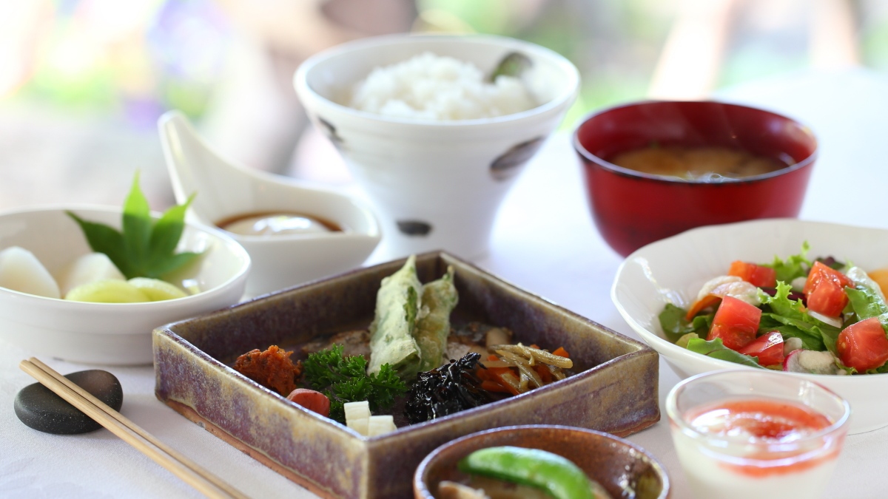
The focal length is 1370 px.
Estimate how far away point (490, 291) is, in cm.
58.3
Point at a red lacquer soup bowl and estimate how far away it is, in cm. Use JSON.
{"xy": [676, 197], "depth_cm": 60.5}
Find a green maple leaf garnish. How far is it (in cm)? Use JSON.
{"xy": [141, 238], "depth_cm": 61.5}
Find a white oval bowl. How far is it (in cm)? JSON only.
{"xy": [266, 198], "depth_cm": 67.7}
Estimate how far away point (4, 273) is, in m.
0.57
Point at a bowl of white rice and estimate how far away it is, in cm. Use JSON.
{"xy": [435, 128], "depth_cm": 60.8}
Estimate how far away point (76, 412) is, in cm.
52.1
